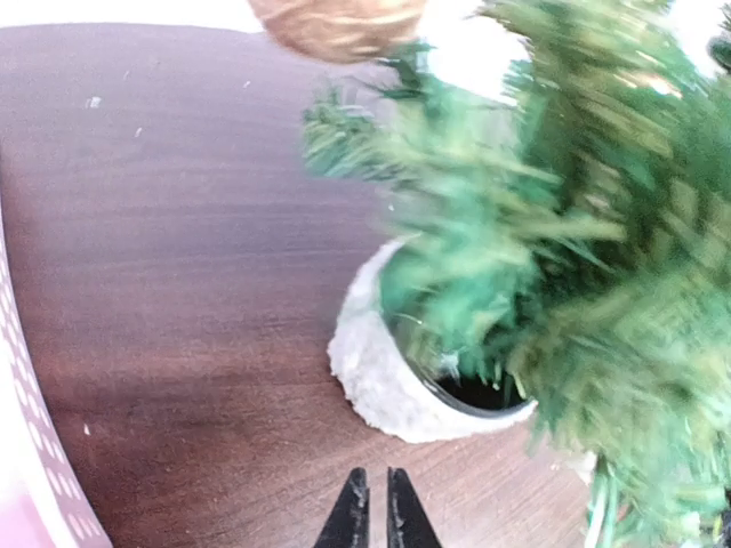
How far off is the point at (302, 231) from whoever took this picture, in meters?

Approximately 0.244 meters

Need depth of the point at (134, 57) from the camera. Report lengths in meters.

Approximately 0.262 meters

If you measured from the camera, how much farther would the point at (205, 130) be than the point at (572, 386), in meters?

Approximately 0.170 meters

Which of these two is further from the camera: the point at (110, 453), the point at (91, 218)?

The point at (91, 218)

